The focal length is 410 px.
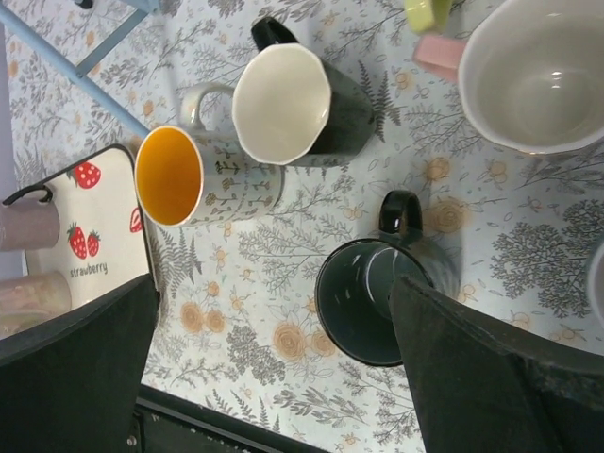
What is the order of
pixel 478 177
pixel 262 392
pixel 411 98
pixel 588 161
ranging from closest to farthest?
pixel 588 161 → pixel 478 177 → pixel 411 98 → pixel 262 392

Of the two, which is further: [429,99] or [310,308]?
[310,308]

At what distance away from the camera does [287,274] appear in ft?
1.398

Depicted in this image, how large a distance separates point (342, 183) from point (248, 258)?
138 millimetres

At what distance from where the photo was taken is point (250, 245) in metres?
0.449

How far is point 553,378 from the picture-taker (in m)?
0.063

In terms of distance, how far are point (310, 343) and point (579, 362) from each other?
36.2 cm

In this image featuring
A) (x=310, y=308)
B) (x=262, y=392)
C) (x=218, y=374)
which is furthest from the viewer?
(x=218, y=374)

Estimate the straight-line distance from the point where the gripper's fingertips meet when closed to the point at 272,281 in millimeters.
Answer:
291

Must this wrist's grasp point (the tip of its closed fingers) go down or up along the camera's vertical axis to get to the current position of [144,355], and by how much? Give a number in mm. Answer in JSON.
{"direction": "down", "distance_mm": 23}

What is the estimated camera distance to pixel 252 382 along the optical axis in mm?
462

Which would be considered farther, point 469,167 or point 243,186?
point 243,186

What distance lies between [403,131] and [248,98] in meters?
0.135

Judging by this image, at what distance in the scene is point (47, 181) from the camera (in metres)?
0.652

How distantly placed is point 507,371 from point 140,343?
0.336 ft

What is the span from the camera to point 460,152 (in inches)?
13.10

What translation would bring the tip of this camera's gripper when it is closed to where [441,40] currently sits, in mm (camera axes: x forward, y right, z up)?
(92, 91, 128)

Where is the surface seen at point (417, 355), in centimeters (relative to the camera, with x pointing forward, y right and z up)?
(12.2, 3.4, -3.8)

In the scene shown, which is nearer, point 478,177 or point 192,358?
point 478,177

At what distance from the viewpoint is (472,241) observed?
0.332m

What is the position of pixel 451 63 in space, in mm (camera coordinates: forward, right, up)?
(239, 85, 93)

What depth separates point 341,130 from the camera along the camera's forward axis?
289mm

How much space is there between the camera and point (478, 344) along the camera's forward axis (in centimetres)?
8.6

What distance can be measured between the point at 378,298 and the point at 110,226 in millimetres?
416

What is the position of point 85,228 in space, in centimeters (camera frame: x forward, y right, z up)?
(61.2, -33.8, -0.4)

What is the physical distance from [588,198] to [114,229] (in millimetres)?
545

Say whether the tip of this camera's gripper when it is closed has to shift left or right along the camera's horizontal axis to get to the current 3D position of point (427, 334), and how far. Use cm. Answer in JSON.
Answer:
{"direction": "right", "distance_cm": 4.5}
